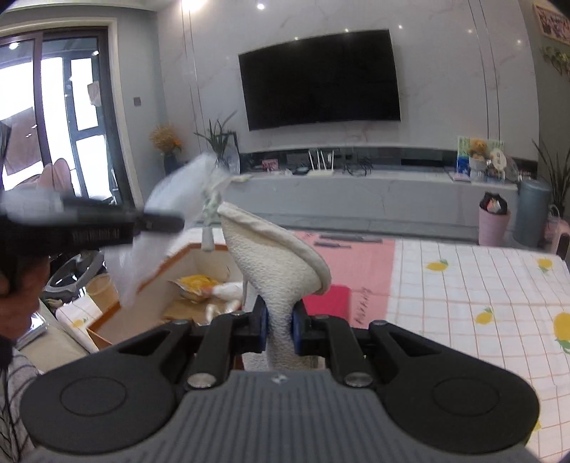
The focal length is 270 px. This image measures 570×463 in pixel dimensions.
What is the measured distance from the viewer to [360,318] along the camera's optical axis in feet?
1.42

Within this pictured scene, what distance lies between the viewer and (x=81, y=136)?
260.9 cm

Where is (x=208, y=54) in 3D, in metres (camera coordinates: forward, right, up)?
(1.955, -0.677, 1.708)

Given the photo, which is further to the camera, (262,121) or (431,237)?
(262,121)

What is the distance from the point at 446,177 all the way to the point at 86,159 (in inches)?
156.45

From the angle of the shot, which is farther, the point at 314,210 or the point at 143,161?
the point at 143,161

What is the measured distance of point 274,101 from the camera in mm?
1864

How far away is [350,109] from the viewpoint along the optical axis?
1.67m

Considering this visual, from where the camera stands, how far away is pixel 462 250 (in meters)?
0.56

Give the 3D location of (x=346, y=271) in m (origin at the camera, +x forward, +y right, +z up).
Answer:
(0.565, 0.140, -0.070)

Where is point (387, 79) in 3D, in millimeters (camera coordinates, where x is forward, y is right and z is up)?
(1460, 707, 1075)

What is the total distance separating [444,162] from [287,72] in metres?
1.34

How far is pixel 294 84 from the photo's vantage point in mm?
1742

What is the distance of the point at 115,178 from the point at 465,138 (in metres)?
3.14

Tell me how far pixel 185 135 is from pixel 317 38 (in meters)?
1.62

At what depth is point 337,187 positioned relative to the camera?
180.5 cm

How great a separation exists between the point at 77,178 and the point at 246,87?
8.487 feet

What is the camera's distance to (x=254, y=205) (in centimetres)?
216.3

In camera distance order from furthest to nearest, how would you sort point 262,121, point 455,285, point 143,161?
point 143,161 → point 262,121 → point 455,285

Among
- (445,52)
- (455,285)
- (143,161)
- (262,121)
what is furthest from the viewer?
(143,161)

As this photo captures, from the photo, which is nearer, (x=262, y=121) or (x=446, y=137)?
(x=446, y=137)

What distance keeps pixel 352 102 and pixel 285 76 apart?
54.6cm

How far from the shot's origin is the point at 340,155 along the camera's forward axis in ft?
6.39
